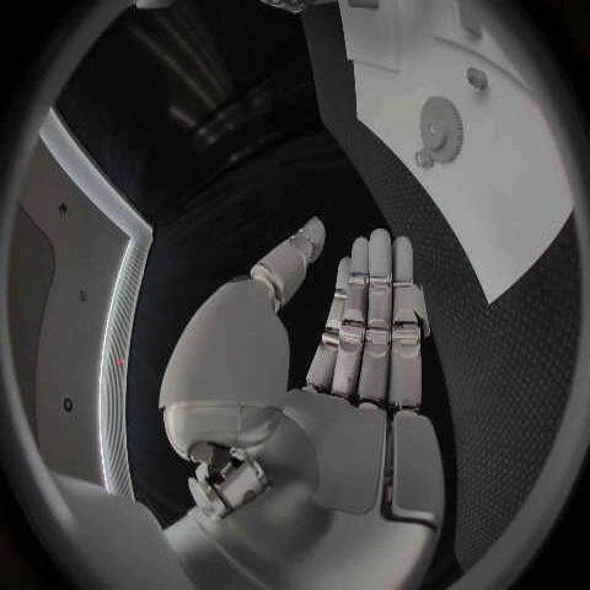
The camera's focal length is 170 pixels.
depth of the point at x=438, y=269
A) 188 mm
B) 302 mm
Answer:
A
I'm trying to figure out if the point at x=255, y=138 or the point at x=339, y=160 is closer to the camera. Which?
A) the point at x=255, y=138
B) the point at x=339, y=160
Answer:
B
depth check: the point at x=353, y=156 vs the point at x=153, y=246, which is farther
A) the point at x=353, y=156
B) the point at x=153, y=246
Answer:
B
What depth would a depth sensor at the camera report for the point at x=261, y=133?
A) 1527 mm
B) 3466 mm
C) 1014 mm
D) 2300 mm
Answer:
C
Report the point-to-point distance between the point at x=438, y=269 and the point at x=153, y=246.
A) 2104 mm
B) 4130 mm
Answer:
A
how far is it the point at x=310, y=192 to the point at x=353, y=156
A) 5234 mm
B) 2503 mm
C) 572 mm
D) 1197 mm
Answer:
C
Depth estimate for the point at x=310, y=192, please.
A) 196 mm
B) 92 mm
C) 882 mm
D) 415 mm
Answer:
C
